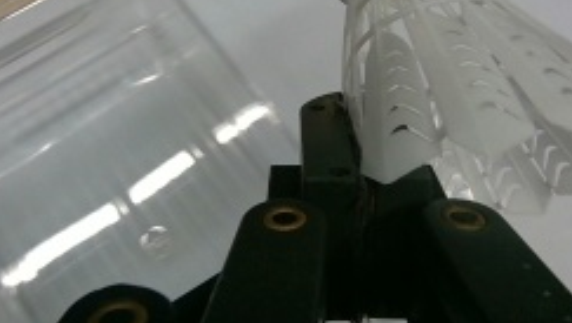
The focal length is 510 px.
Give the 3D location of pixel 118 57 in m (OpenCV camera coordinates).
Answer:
(-0.105, -0.066, 0.320)

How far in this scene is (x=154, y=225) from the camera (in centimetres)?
29.1

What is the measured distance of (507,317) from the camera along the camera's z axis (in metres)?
0.057

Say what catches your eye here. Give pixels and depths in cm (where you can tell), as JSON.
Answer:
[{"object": "white plastic shuttlecock", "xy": [457, 62]}, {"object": "tray", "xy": [36, 192], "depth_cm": 29.3}]

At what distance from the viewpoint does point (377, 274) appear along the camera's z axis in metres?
0.084

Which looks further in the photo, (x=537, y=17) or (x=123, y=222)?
(x=537, y=17)

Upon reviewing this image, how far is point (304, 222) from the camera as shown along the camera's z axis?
0.075m

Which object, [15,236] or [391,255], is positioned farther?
[15,236]

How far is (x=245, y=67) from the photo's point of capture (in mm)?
323

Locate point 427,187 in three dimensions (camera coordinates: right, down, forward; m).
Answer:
(0.024, 0.004, 0.086)

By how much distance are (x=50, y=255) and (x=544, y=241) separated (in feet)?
0.919

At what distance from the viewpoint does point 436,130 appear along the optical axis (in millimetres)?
86

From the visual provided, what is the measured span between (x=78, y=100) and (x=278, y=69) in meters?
0.124

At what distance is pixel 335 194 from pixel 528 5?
1.097 ft

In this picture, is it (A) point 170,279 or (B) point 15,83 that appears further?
(B) point 15,83

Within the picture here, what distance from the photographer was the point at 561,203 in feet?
1.011

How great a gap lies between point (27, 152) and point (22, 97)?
3.5cm

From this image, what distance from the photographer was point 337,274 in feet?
0.276
